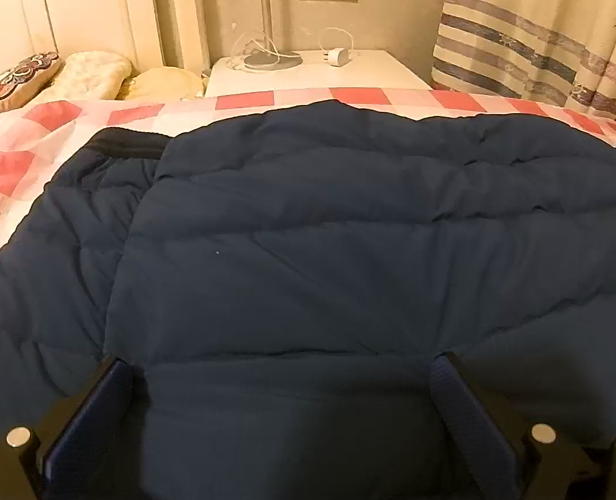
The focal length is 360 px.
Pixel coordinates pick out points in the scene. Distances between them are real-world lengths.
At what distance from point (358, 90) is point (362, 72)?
0.531 metres

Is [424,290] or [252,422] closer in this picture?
[252,422]

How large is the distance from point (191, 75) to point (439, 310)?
888 millimetres

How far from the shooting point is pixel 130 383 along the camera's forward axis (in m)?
0.101

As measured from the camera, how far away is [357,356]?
109mm

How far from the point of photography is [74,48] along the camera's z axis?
0.747 meters

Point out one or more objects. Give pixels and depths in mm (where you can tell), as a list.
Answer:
- striped curtain [549,7]
- large navy quilted jacket [340,251]: 123 mm
- white headboard [10,2]
- white nightstand [317,68]: 807 mm

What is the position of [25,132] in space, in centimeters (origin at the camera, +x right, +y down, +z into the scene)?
(-27.8, -12.2, 26.0)

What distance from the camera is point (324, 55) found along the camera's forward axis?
0.882 meters

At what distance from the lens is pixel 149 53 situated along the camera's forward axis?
32.34 inches

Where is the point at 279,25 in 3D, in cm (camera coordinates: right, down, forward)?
(-6.9, -64.2, 87.6)

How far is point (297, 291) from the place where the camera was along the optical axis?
117 millimetres

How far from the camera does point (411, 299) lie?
4.59 inches

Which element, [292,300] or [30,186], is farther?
[30,186]

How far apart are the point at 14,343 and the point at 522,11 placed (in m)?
0.948

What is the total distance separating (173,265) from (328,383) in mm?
69

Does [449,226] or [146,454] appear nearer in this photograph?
[146,454]

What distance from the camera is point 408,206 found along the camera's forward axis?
13.6 centimetres
